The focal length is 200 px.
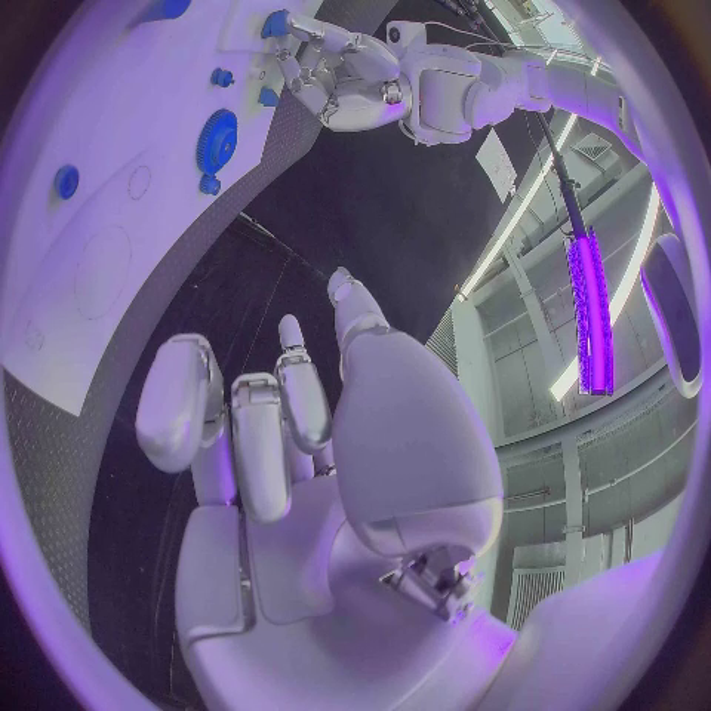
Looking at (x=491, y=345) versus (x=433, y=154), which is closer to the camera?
(x=433, y=154)

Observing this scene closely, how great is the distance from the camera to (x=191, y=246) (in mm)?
209

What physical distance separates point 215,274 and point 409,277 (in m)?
0.98

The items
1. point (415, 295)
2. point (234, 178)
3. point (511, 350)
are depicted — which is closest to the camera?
point (234, 178)

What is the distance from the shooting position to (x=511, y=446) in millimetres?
1529

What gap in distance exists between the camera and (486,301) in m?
2.94

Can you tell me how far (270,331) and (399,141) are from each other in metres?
0.93

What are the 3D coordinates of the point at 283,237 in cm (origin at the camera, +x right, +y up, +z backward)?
(-33.9, 49.2, -94.8)

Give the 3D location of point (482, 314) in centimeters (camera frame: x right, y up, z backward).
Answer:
(233.9, 56.1, -301.1)

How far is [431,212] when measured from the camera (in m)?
0.89

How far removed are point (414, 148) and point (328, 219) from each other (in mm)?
519

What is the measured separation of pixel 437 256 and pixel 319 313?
2.310ft

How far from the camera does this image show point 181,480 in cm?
52.0

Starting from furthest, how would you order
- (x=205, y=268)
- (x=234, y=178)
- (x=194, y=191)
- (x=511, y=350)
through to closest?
1. (x=511, y=350)
2. (x=205, y=268)
3. (x=234, y=178)
4. (x=194, y=191)

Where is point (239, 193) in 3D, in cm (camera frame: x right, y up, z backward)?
(-18.8, 22.3, -27.1)

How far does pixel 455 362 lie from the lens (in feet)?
6.21

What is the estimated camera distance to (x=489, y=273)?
2726 mm

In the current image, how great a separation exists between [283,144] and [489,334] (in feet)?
11.19

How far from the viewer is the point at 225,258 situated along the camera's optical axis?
0.75 metres

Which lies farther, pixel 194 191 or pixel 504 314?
pixel 504 314

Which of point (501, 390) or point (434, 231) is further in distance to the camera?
point (501, 390)

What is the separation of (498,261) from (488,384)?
1638 millimetres

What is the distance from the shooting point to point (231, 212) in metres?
0.28
